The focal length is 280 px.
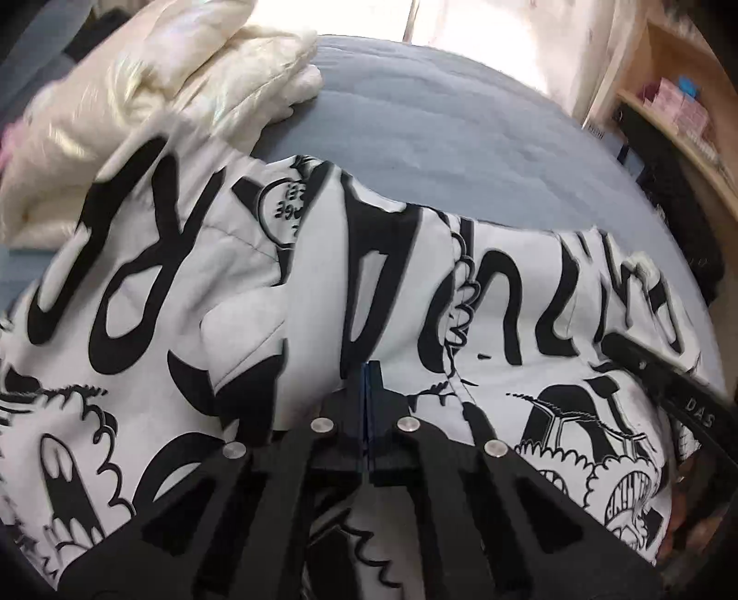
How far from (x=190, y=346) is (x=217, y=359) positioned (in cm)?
1.7

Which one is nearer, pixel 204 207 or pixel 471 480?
pixel 471 480

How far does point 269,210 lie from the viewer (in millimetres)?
141

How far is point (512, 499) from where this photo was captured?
46 millimetres

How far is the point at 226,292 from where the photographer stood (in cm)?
12.5

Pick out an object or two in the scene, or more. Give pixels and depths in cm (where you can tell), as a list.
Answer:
- black-and-white graffiti-print jacket [415,286]: 13.4 cm
- blue bedspread [438,115]
- cream puffer jacket [152,93]

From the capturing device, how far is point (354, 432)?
75mm

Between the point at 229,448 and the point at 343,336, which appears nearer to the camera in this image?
the point at 229,448

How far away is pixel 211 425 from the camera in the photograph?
98 mm

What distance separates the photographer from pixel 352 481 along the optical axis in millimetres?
63

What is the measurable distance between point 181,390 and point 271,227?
0.300 ft

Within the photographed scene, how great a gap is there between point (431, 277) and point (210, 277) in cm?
10.7

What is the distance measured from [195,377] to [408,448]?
9.1 centimetres

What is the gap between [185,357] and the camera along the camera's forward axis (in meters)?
0.106

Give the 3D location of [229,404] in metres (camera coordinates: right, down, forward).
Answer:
(-0.054, 0.042, 0.099)

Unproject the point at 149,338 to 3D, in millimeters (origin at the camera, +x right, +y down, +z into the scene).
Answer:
(-99, 18, 103)

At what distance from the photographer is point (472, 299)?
0.486 ft

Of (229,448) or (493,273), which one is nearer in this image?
(229,448)
